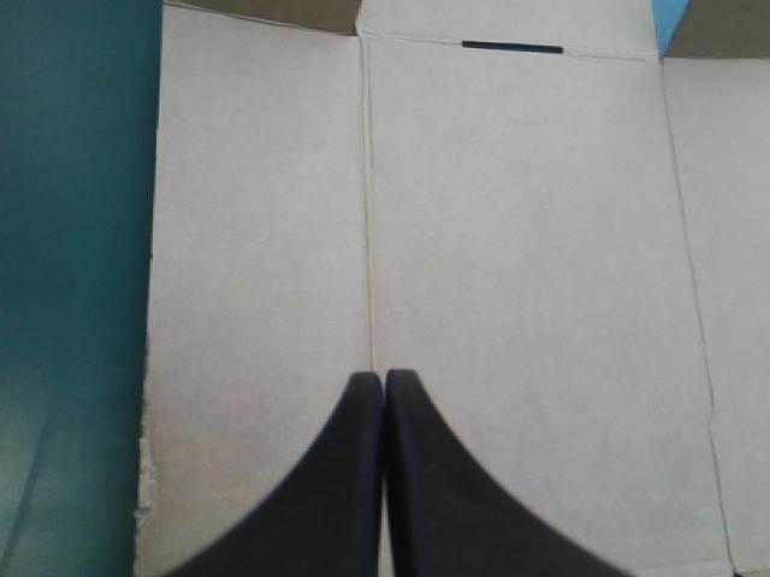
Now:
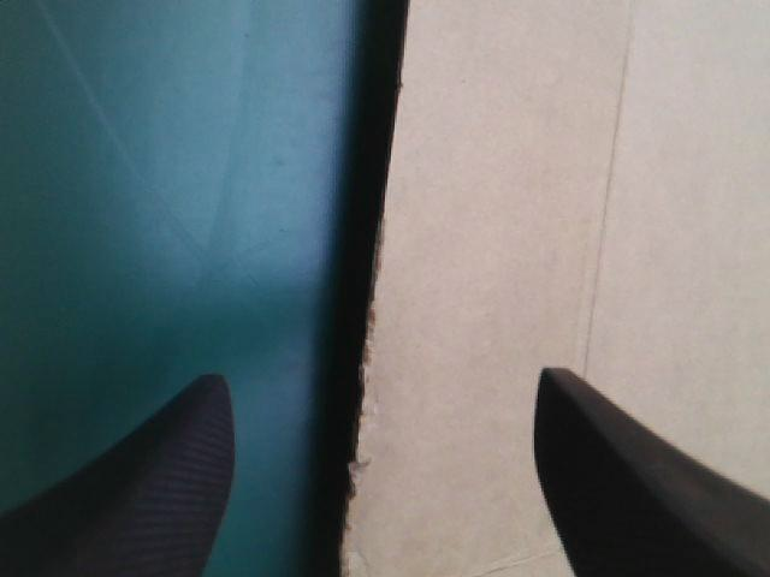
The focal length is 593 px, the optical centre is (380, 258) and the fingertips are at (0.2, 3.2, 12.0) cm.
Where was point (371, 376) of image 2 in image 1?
[147, 445]
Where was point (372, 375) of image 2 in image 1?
[148, 444]
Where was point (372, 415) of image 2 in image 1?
[151, 473]
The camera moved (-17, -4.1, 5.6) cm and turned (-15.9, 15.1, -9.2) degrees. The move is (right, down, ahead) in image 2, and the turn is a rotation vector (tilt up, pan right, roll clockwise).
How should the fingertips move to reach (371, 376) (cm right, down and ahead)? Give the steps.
Same point in image 1: (147, 445)
Lens distortion: small
With the camera's turn undone = (147, 445) rotated by (15.9, -15.1, 9.2) degrees = (-62, 233)
Disparity in x = -62 - 371 = -433 px
Pixels from centre = -62 - 380 = -442 px
Depth = (focal length · move right - pixels from centre · move ahead) / disparity = (593 · (-17) - (-442) · 5.6) / (-433) = (-10081 - (-2475.2)) / (-433) = -7605.8 / (-433) = 17.6 cm
Right of the camera = (x - centre x) · depth / focal length = (371 - 380) · 17.6 / 593 = -0.3 cm
Down from the camera = (y - centre y) · depth / focal length = (376 - 258) · 17.6 / 593 = 3.5 cm
Offset = (right, down, depth) - fingertips = (-0.3, 3.5, 17.6) - (0.2, 3.2, 12.0) = (-0.5, 0.3, 5.6) cm
Between the fingers? no
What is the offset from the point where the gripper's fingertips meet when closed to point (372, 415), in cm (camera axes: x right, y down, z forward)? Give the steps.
Same point in image 1: (151, 473)
Lens distortion: small
With the camera's turn undone = (151, 473) rotated by (15.9, -15.1, 9.2) degrees = (-57, 263)
Disparity in x = -57 - 372 = -429 px
Pixels from centre = -57 - 380 = -437 px
Depth = (focal length · move right - pixels from centre · move ahead) / disparity = (593 · (-17) - (-437) · 5.6) / (-429) = (-10081 - (-2447.2)) / (-429) = -7633.8 / (-429) = 17.8 cm
Right of the camera = (x - centre x) · depth / focal length = (372 - 380) · 17.8 / 593 = -0.2 cm
Down from the camera = (y - centre y) · depth / focal length = (415 - 258) · 17.8 / 593 = 4.7 cm
Offset = (right, down, depth) - fingertips = (-0.2, 4.7, 17.8) - (0.2, 3.2, 12.0) = (-0.4, 1.5, 5.8) cm
Between the fingers? no
